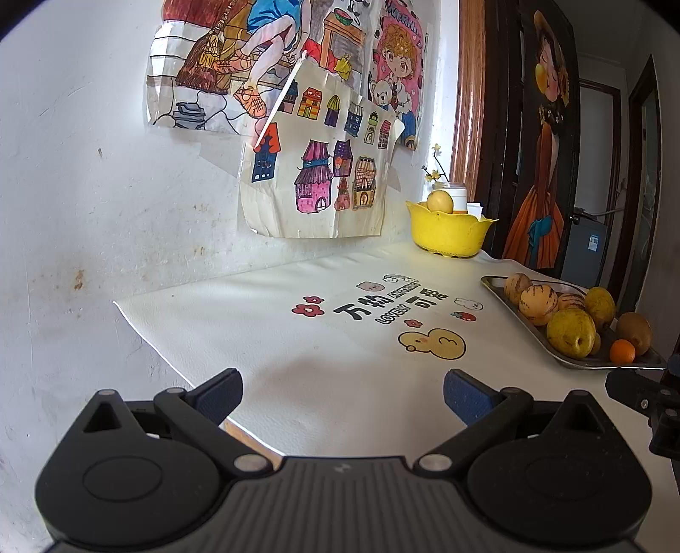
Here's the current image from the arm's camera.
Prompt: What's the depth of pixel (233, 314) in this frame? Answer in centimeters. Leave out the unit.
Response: 27.7

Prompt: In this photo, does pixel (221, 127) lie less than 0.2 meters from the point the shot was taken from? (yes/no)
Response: No.

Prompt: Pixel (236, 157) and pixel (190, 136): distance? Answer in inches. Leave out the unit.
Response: 2.7

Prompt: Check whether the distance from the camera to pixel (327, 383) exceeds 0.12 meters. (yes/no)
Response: Yes.

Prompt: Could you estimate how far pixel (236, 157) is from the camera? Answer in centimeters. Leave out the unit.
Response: 33.6

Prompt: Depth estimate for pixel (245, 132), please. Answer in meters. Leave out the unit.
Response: 0.331

